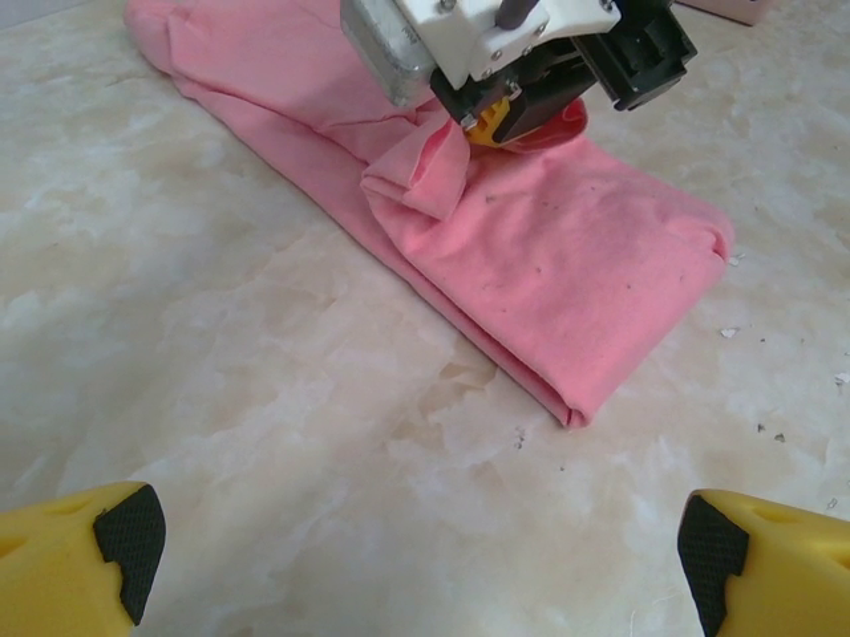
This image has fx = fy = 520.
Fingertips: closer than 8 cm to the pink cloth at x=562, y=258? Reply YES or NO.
NO
